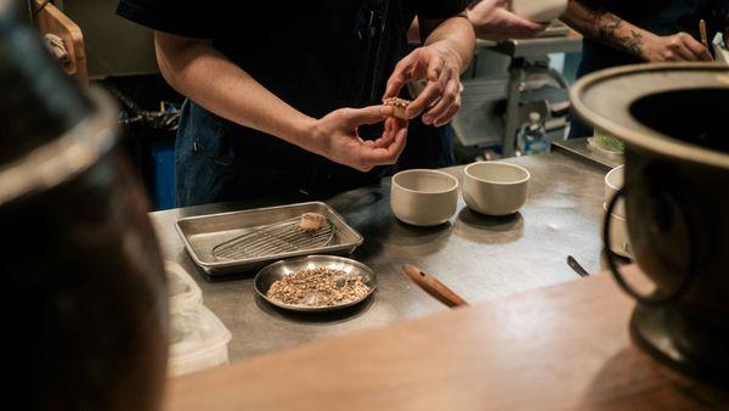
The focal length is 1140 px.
Does the white ceramic bowl at (424, 197) measure less than 0.5 feet from side to side?
Answer:
Yes
What is the longest dimension of the metal baking tray at (249, 221)? (Unit: feet)
Answer:
0.9 feet
Work out how long the metal urn with handle at (671, 202) is. (Unit: feet)
Answer:
0.9 feet
I'm trying to tell which is farther from the camera, the white plastic container at (196, 339) or the metal baking tray at (249, 221).
Answer:
The metal baking tray
Tell me how far into the scene the metal urn with handle at (671, 202) sits, measured from the camera. (Unit: feet)
Answer:
3.1 feet
